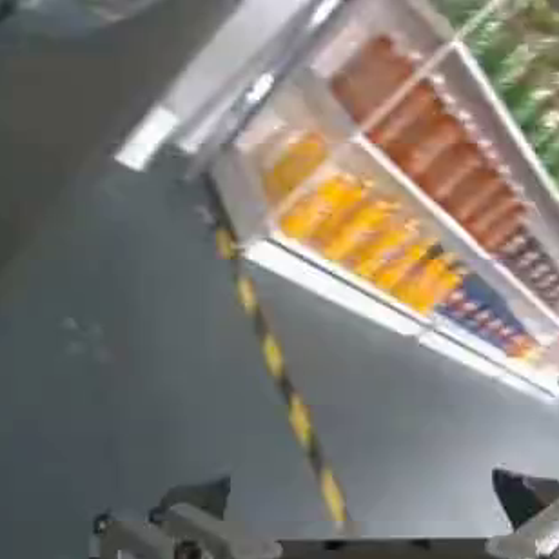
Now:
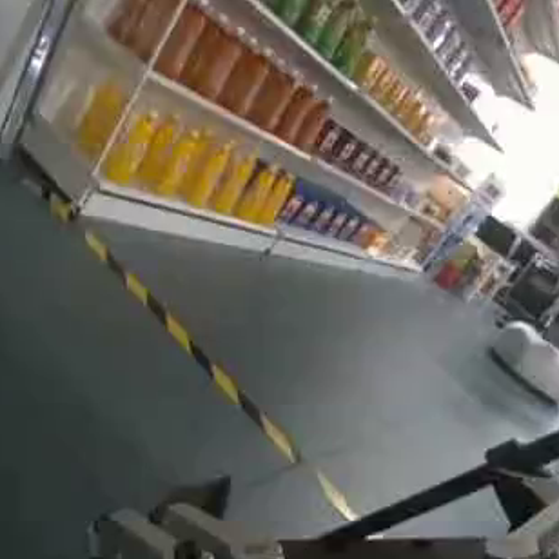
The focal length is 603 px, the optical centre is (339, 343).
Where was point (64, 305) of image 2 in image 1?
[193, 358]
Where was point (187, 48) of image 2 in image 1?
[403, 120]
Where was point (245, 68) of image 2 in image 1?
[455, 153]
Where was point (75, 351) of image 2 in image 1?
[187, 417]
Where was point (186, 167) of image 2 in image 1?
[361, 236]
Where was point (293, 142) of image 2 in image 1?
[476, 237]
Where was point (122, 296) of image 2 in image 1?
[255, 359]
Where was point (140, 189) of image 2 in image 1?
[308, 247]
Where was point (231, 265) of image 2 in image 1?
[372, 345]
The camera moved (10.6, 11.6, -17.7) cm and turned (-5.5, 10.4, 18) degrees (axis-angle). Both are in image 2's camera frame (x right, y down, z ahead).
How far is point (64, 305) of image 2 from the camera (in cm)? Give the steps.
In image 1: (193, 358)
Lens distortion: small
Corrected for the turn = (193, 358) rotated by (5.5, -10.4, -18) degrees = (76, 365)
Shift in y = 365 - 305 = 60 px
Pixels from centre = 365 - 343 = 22 px
Depth = (focal length * move down - pixels from centre * move ahead) / shift = (603 * 11.6 - 22 * (-17.7)) / 60 = (6994.8 - (-389.4)) / 60 = 7384.2 / 60 = 123.1 cm
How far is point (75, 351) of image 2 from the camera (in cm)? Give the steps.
In image 1: (187, 417)
Lens distortion: small
Corrected for the turn = (187, 417) rotated by (5.5, -10.4, -18) degrees = (91, 425)
Shift in y = 425 - 351 = 74 px
Pixels from centre = 425 - 343 = 82 px
Depth = (focal length * move down - pixels from centre * move ahead) / shift = (603 * 11.6 - 82 * (-17.7)) / 74 = (6994.8 - (-1451.4)) / 74 = 8446.2 / 74 = 114.1 cm
